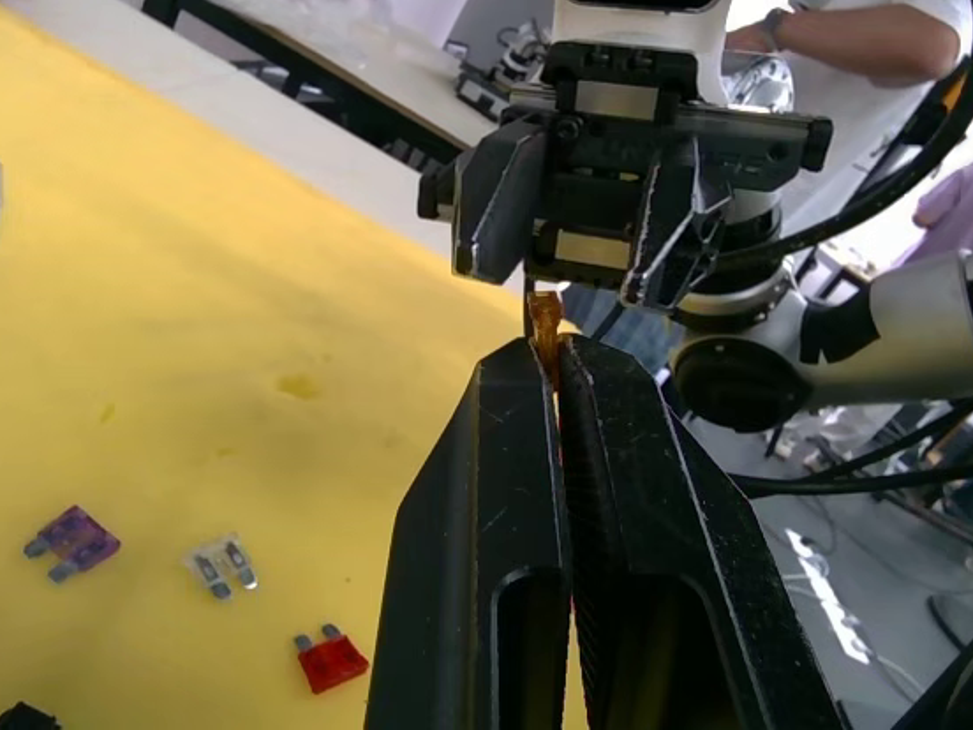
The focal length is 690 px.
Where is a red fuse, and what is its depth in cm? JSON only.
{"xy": [330, 663], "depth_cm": 19.5}
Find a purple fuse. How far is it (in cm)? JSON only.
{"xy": [76, 536], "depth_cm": 19.2}
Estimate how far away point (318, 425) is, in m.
0.286
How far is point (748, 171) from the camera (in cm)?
15.4
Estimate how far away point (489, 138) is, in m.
0.146
